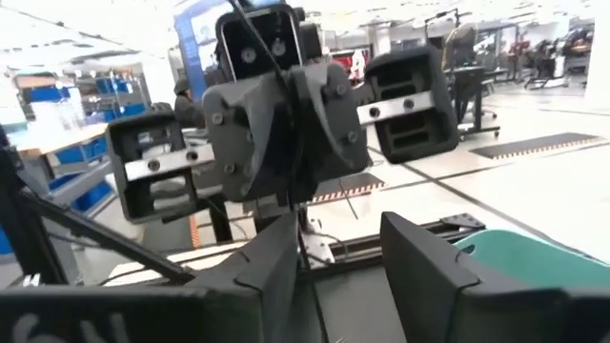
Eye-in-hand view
Prompt: Determine the axial distance between the fingertips and the teal bin at x=547, y=267.
Response: 242 mm.

Prompt: how far to strafe and how far to raise or lower to aim at the teal bin at x=547, y=267
Response: Right 305 mm and down 205 mm.

